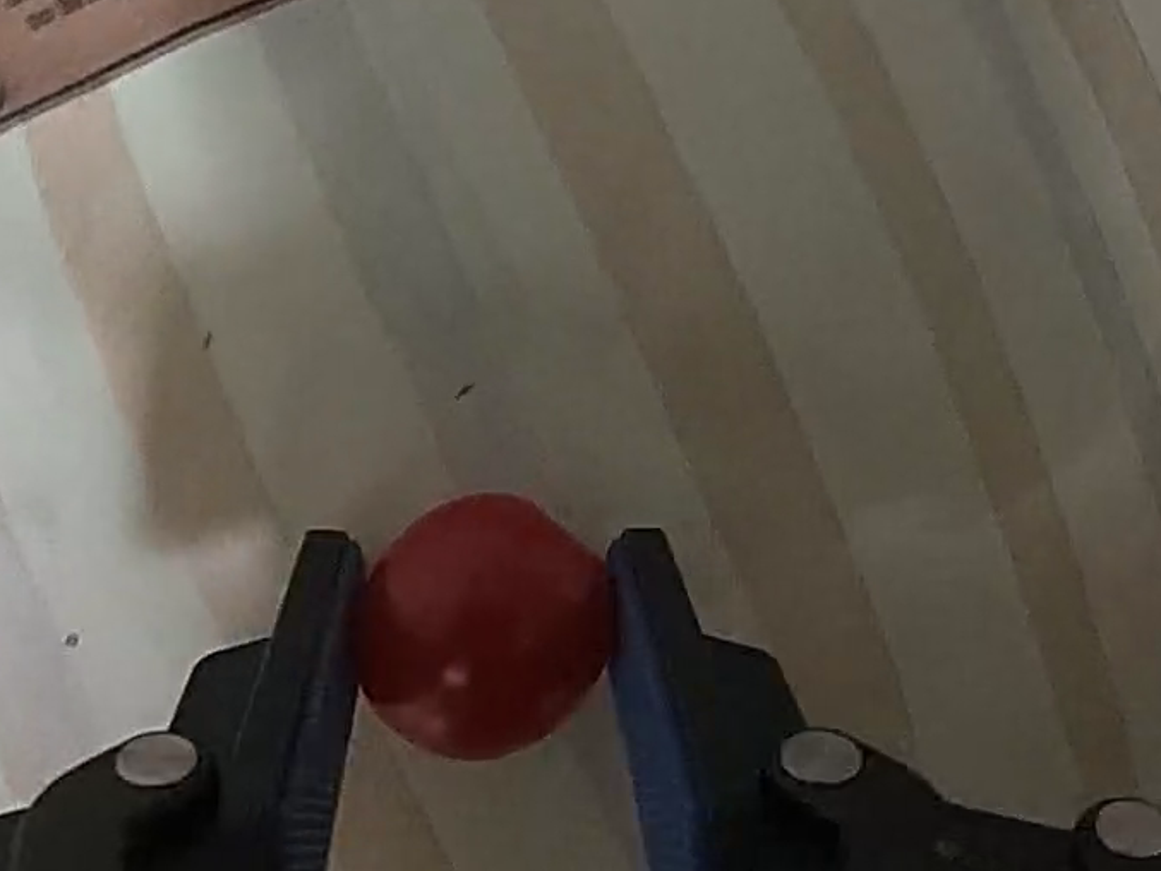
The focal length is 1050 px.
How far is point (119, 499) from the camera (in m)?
0.127
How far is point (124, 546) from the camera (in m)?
0.126
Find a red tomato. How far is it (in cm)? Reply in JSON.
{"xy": [482, 624], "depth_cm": 10.7}
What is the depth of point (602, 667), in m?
0.115
